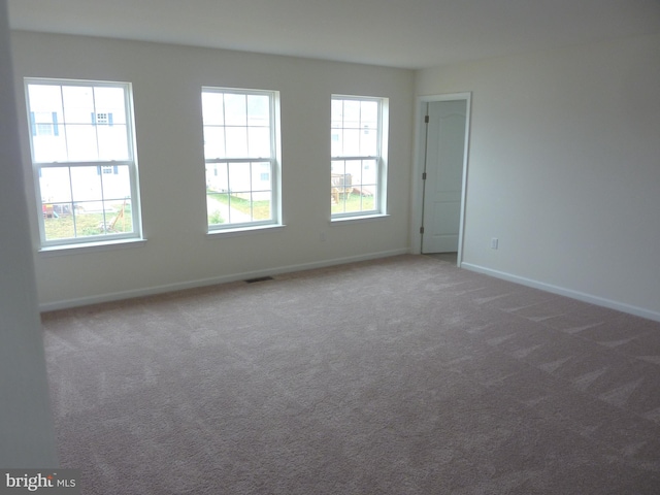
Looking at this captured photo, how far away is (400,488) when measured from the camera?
86.8 inches

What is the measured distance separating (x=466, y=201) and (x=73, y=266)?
4271 millimetres

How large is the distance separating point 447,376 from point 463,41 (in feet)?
9.59

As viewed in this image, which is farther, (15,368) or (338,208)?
(338,208)

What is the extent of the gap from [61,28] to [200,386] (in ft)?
10.0

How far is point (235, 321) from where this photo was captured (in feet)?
13.8

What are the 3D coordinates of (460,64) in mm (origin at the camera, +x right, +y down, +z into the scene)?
(1512, -2121, 5613)

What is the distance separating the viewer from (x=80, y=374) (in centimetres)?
325

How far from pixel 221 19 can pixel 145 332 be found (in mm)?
2506

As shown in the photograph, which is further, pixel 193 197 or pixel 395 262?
pixel 395 262

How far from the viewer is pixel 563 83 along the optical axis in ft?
15.2

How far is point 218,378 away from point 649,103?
410cm

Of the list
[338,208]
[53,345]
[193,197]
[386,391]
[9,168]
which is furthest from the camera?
[338,208]

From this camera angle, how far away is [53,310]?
14.5 feet

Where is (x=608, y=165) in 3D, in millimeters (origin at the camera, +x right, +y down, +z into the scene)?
(2524, -742, 4383)

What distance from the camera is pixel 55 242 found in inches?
175

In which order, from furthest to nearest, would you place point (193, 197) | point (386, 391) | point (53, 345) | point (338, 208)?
point (338, 208) > point (193, 197) > point (53, 345) > point (386, 391)

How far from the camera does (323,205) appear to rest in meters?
5.89

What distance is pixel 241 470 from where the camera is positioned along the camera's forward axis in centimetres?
232

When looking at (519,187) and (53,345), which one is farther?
(519,187)

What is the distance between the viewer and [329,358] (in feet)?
11.5

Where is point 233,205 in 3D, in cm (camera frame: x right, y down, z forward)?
(-107, -46, 536)

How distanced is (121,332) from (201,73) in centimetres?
258
